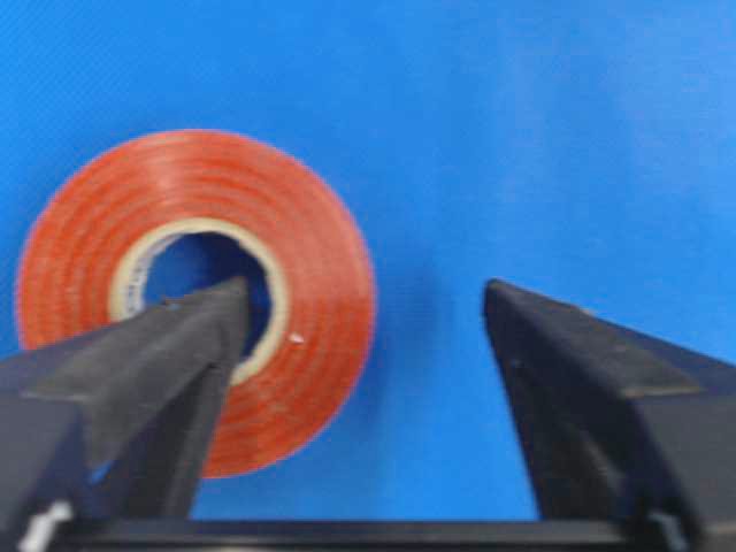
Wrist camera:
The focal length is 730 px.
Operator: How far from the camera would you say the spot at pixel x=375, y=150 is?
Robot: 17.4 centimeters
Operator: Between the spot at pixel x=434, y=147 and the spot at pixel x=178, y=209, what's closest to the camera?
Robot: the spot at pixel x=178, y=209
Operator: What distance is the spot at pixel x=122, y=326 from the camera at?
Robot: 12.3 centimeters
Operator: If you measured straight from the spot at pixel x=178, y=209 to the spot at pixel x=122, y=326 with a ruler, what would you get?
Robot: 3.6 centimeters
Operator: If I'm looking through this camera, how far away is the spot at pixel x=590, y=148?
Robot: 18.0 centimeters
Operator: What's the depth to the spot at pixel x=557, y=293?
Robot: 18.1 centimeters
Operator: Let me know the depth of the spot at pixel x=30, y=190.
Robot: 16.7 centimeters
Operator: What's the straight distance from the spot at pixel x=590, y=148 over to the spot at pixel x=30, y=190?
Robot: 13.3 centimeters
